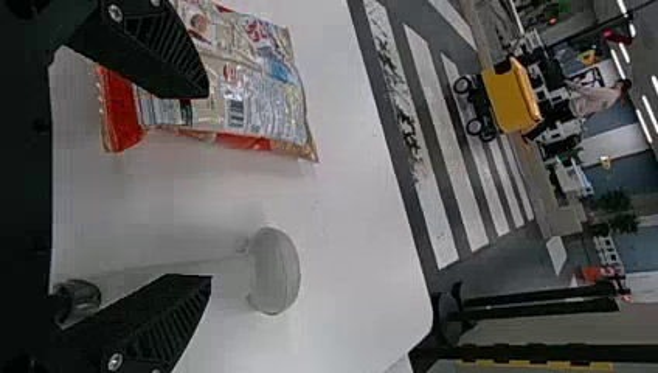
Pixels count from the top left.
The spot at 481,66 — depth? Answer: ~19.0 feet
What distance separates the spot at 528,42 from the camera? Answer: ~25.3 feet
Please estimate how far the spot at 152,149 lies from the spot at 481,66. Answer: ~21.3 feet
How far into the scene is the spot at 624,135, counting from the camera? Answer: ~34.5 feet
Which has the lower depth value, the spot at 152,149 or the spot at 384,58? Answer: the spot at 152,149
Depth reading at the spot at 574,275? Answer: ~22.8 feet
Depth of the spot at 354,143 from the viewer? Answer: ~1.7 feet
